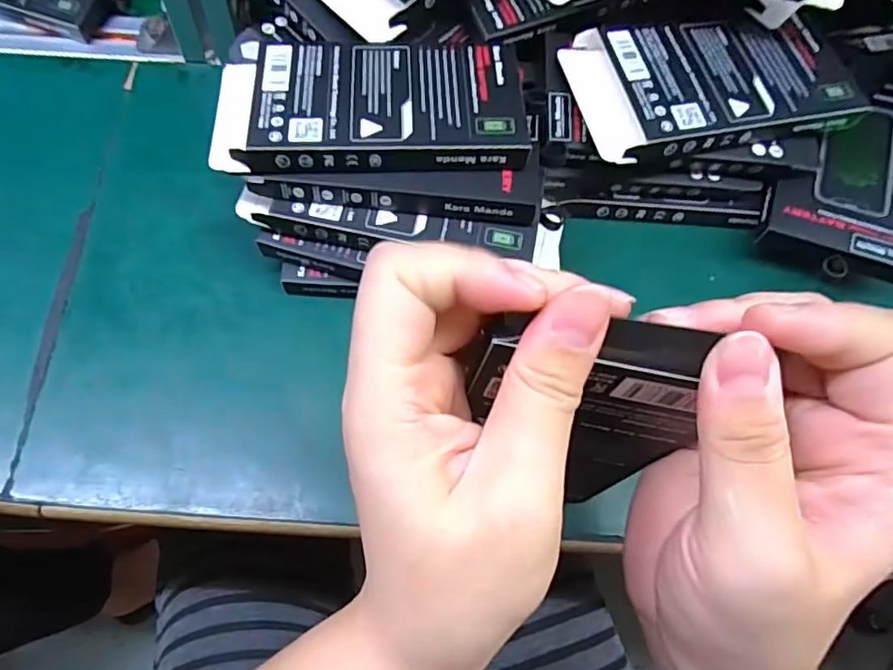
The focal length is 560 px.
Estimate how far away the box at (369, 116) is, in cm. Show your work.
Edges: (217, 108), (524, 108)
True size ≈ 15.3 cm
Apparent size = 524 - 217 = 307 px
Depth = focal length * true size / apparent size = 560 * 15.3 / 307 = 27.9 cm
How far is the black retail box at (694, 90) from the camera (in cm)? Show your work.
Edges: (574, 100), (850, 73)
True size ≈ 15.0 cm
Apparent size = sqrt((850 - 574)^2 + (100 - 73)^2) = 277 px
Depth = focal length * true size / apparent size = 560 * 15.0 / 277 = 30.3 cm
